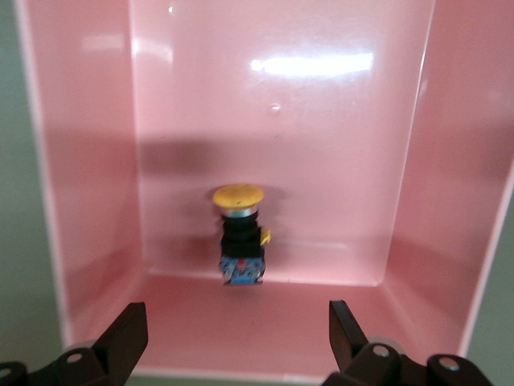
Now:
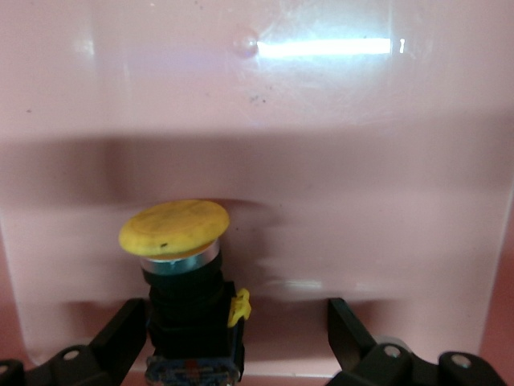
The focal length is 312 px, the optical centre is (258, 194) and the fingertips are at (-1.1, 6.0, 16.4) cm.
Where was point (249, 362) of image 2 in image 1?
[266, 270]
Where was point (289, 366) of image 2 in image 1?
[286, 275]
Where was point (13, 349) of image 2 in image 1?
[138, 259]
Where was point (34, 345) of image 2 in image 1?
[148, 258]
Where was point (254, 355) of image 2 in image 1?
[268, 267]
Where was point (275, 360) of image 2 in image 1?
[278, 271]
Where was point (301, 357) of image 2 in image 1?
[293, 271]
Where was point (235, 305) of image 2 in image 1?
[263, 235]
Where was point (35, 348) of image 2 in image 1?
[149, 260]
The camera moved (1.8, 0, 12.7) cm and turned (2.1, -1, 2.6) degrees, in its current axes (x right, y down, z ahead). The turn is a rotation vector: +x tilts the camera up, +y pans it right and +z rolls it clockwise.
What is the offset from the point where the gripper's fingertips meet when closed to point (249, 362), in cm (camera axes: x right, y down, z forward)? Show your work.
In image 1: (266, 270)
Lens distortion: small
With the camera's turn undone = (266, 270) rotated by (-2.1, 1, -2.6) degrees = (275, 282)
Shift in y = 282 - 362 = -80 px
Pixels from centre = 282 - 194 = 88 px
Depth = (focal length × move down - pixels from centre × move ahead) / shift = (312 × 0 - 88 × 12.7) / (-80) = (0 - 1117.6) / (-80) = -1117.6 / (-80) = 14.0 cm
Right of the camera = (x - centre x) × depth / focal length = (249 - 258) × 14.0 / 312 = -0.4 cm
Down from the camera = (y - centre y) × depth / focal length = (362 - 194) × 14.0 / 312 = 7.5 cm
From the fingertips = (right, down, depth) - fingertips = (-0.4, 7.5, 14.0) - (-1.1, 6.0, 16.4) = (0.7, 1.5, -2.4) cm
Would the fingertips close on that exact spot? maybe
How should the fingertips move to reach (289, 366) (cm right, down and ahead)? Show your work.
In image 1: (286, 275)
Lens distortion: small
With the camera's turn undone = (286, 275) rotated by (-2.1, 1, -2.6) degrees = (296, 286)
Shift in y = 286 - 366 = -80 px
Pixels from centre = 286 - 194 = 92 px
Depth = (focal length × move down - pixels from centre × move ahead) / shift = (312 × 0 - 92 × 12.7) / (-80) = (0 - 1168.4) / (-80) = -1168.4 / (-80) = 14.6 cm
Right of the camera = (x - centre x) × depth / focal length = (289 - 258) × 14.6 / 312 = 1.5 cm
Down from the camera = (y - centre y) × depth / focal length = (366 - 194) × 14.6 / 312 = 8.0 cm
From the fingertips = (right, down, depth) - fingertips = (1.5, 8.0, 14.6) - (-1.1, 6.0, 16.4) = (2.6, 2.0, -1.8) cm
Would the fingertips close on that exact spot? no
